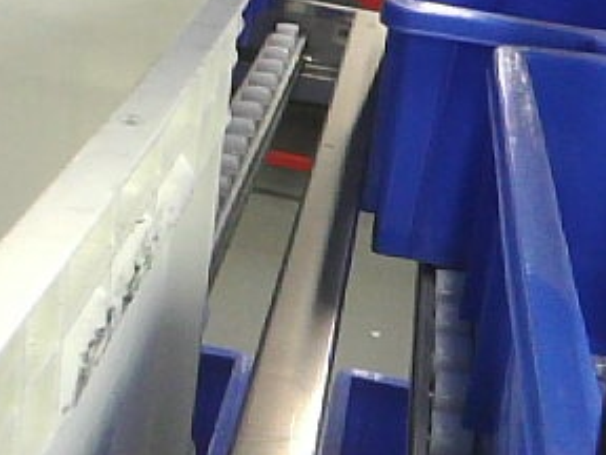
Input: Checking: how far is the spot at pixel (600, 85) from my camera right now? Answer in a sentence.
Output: The spot at pixel (600, 85) sits 56.2 cm from the camera.
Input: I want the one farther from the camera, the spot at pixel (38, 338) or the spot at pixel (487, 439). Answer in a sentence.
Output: Measured from the camera, the farther of the spot at pixel (38, 338) and the spot at pixel (487, 439) is the spot at pixel (487, 439).
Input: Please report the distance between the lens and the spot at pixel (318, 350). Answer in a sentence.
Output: The depth of the spot at pixel (318, 350) is 57.3 cm.
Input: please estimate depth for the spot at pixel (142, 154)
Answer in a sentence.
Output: The camera is separated from the spot at pixel (142, 154) by 26.6 cm.
